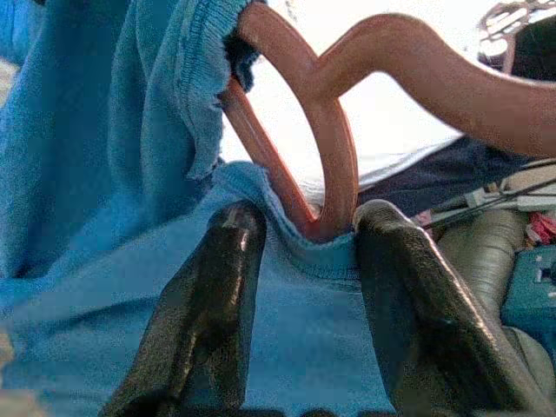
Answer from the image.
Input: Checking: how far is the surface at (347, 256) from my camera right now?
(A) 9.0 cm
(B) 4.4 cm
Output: A
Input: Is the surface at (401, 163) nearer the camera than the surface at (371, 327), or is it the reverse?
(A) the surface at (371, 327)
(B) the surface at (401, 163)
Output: A
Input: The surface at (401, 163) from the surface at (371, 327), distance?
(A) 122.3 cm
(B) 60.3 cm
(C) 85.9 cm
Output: B
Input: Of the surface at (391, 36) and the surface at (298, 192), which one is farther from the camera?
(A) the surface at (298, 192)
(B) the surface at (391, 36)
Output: A
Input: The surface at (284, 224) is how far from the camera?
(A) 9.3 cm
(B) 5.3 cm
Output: A
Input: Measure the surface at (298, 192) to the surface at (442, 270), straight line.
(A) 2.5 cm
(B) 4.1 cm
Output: B
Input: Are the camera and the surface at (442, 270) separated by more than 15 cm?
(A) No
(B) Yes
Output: A
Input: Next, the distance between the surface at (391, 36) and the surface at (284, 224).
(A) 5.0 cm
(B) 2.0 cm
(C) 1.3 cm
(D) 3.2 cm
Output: A
